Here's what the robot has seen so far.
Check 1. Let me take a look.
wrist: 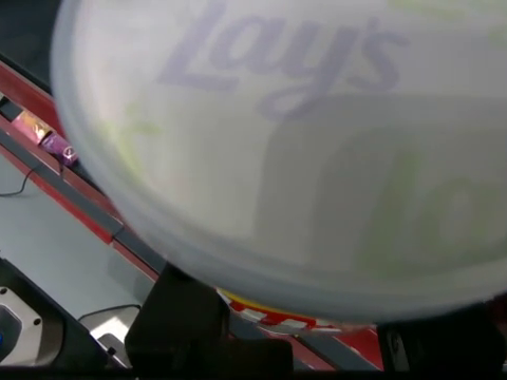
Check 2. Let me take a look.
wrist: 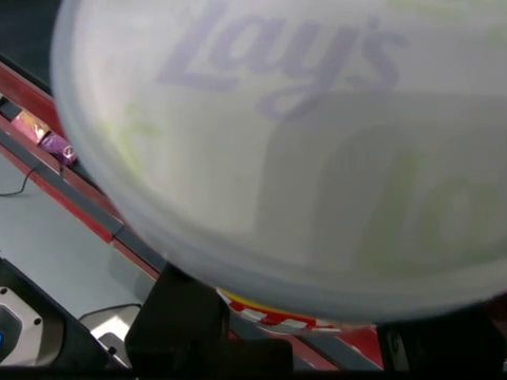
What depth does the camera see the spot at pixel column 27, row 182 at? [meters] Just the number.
1.35

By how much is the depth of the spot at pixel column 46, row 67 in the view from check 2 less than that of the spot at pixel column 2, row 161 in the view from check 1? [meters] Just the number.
1.00

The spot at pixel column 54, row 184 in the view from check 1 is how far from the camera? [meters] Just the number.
1.28

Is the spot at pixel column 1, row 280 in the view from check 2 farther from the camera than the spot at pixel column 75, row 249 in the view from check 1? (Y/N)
N

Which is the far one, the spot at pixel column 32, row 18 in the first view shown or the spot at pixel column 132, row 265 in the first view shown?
spot at pixel column 132, row 265 in the first view shown

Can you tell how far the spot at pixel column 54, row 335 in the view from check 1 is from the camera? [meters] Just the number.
0.40

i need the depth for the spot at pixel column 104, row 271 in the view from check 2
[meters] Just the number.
1.17

